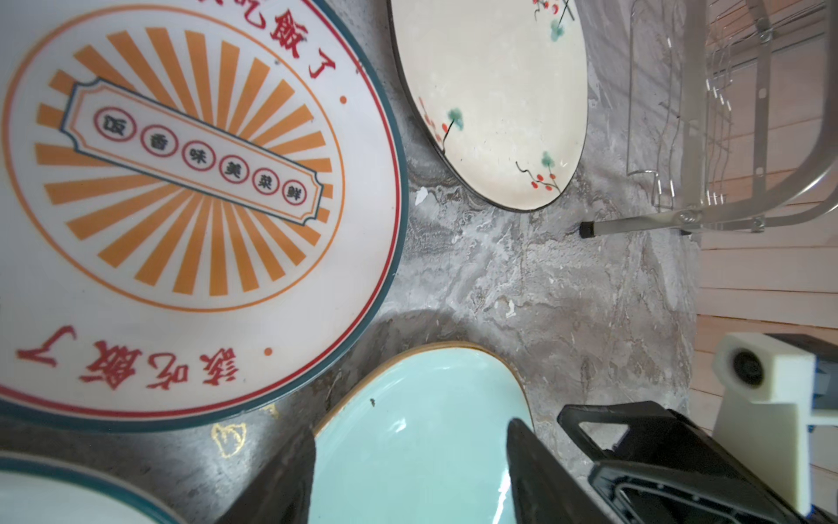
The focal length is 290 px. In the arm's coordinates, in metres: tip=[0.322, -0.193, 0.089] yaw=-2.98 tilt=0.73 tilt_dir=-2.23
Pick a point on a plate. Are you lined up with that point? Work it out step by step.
Plate: pixel (205, 188)
Spot straight below the gripper: (328, 372)
Offset right in the picture ≈ -0.055 m
Offset up in the picture ≈ 0.083 m
Picture right, in the arm's axes = (cos(yaw), sin(yaw)) = (cos(-2.98), sin(-2.98)) = (-0.987, -0.161)
Picture up, in the arm's axes = (-sin(yaw), cos(yaw)) = (0.161, -0.987)
Move = offset right * picture right + offset up * picture up = -0.055 * (-0.987, -0.161) + 0.083 * (0.161, -0.987) = (0.068, -0.073) m
Goal = tip + move = (0.322, -0.193) + (0.068, -0.073) = (0.390, -0.266) m
Length of the move = sqrt(0.068^2 + (-0.073)^2) = 0.100 m
Lined up (within 0.02 m)? 0.100 >= 0.02, so no
